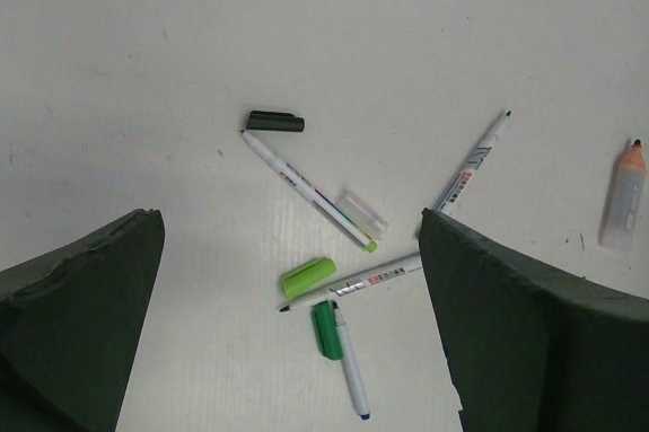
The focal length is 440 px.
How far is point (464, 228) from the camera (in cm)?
12.2
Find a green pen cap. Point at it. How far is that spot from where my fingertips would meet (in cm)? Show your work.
Where the fingertips would meet: at (288, 219), depth ≈ 14.9 cm
Green pen cap: at (301, 279), depth ≈ 31.1 cm
Forward = object depth - fingertip depth = 31.1 - 14.9 = 16.2 cm
Right of the fingertips ≈ 0.9 cm
Down from the fingertips ≈ 6.2 cm
Total distance = sqrt(forward^2 + right^2 + down^2) = sqrt(16.2^2 + 0.9^2 + 6.2^2) = 17.4 cm
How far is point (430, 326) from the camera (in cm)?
34.2
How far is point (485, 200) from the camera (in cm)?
36.2
